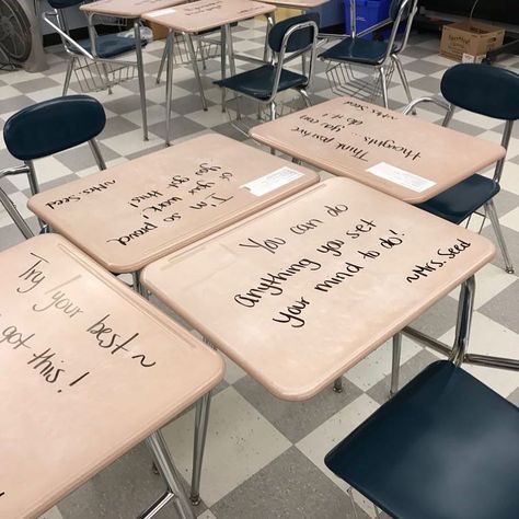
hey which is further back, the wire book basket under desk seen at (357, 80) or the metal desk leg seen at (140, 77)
wire book basket under desk
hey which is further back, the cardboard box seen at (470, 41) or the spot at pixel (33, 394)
cardboard box seen at (470, 41)
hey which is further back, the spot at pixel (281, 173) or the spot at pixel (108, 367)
spot at pixel (281, 173)
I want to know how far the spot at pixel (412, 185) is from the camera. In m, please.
2.31
